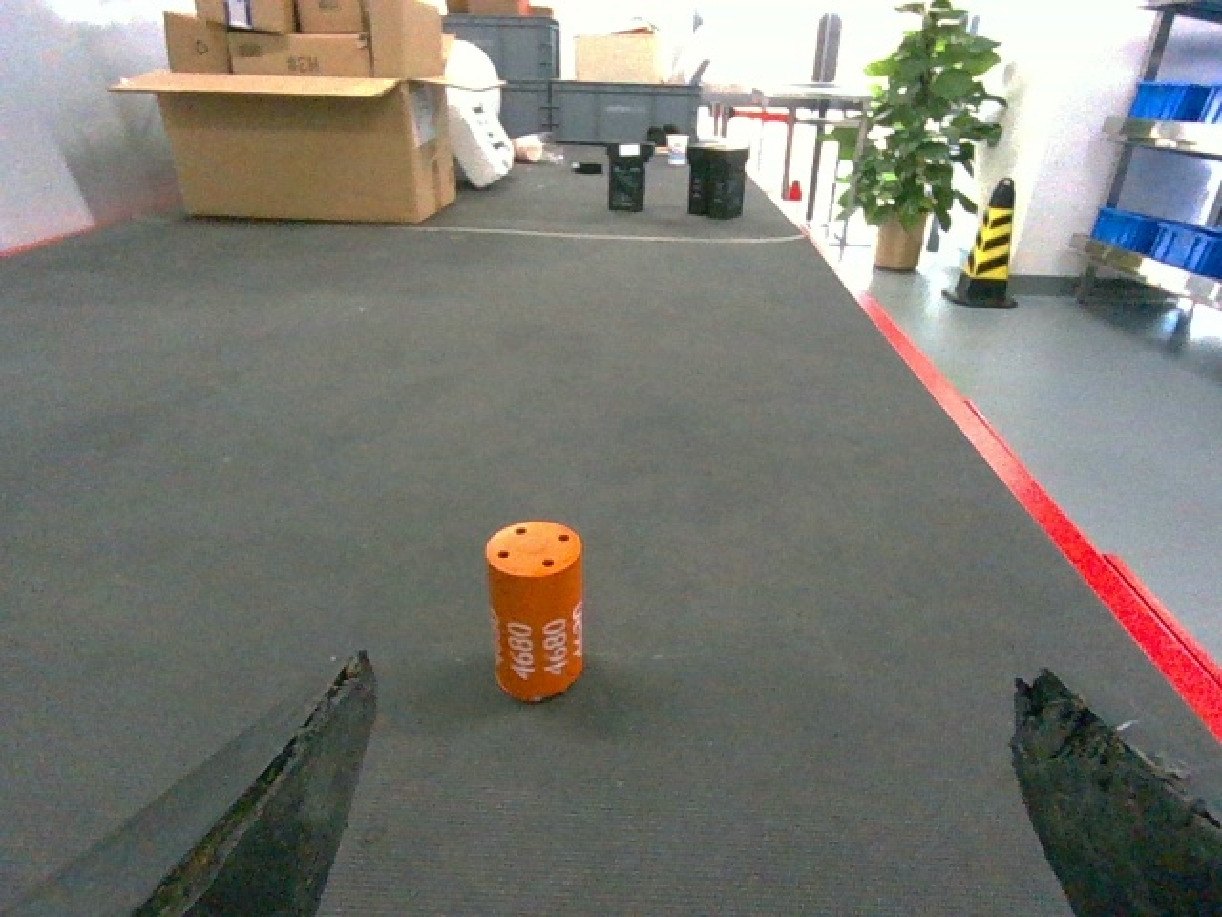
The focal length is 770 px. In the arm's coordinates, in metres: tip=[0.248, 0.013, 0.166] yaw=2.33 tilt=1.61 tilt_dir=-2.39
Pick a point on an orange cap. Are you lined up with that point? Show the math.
Orange cap: pixel (535, 612)
Where the gripper would land, going straight down: below the picture
Error right in the picture ≈ -0.047 m
Error up in the picture ≈ 0.202 m
Picture right, in the arm's axes = (cos(yaw), sin(yaw)) = (cos(2.33), sin(2.33)) = (-0.688, 0.725)
Picture up, in the arm's axes = (-sin(yaw), cos(yaw)) = (-0.725, -0.688)
Move = error right * picture right + error up * picture up = -0.047 * (-0.688, 0.725) + 0.202 * (-0.725, -0.688) = (-0.114, -0.173) m
New position = tip + move = (0.248, 0.013) + (-0.114, -0.173) = (0.134, -0.160) m
Distance to move = sqrt((-0.114)^2 + (-0.173)^2) = 0.207 m
Lined up (within 0.02 m)? 0.207 >= 0.02, so no
